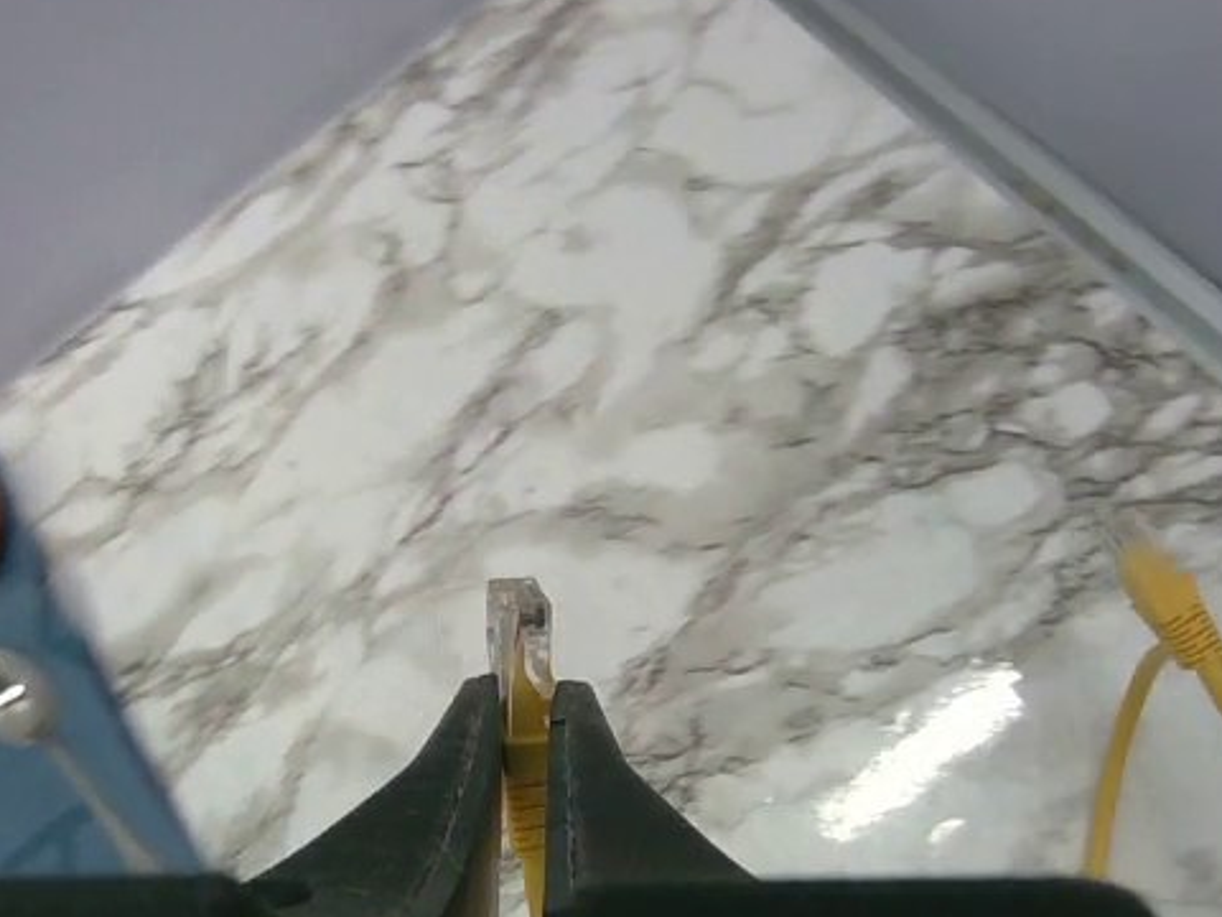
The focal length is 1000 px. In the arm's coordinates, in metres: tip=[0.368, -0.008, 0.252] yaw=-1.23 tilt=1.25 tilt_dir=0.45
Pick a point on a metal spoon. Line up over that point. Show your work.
Metal spoon: pixel (8, 694)
Going straight down, the gripper lands at: (531, 710)
Gap right in the image ≈ -0.335 m
Gap up in the image ≈ 0.078 m
Image right, in the arm's axes = (cos(yaw), sin(yaw)) = (cos(-1.23), sin(-1.23)) = (0.334, -0.942)
Image up, in the arm's axes = (-sin(yaw), cos(yaw)) = (0.942, 0.334)
Move = gap right * image right + gap up * image up = -0.335 * (0.334, -0.942) + 0.078 * (0.942, 0.334) = (-0.038, 0.342) m
New position = tip + move = (0.368, -0.008) + (-0.038, 0.342) = (0.330, 0.334) m
Distance to move = sqrt((-0.038)^2 + 0.342^2) = 0.344 m
Lined up before moving (within 0.02 m)? 0.344 >= 0.02, so no
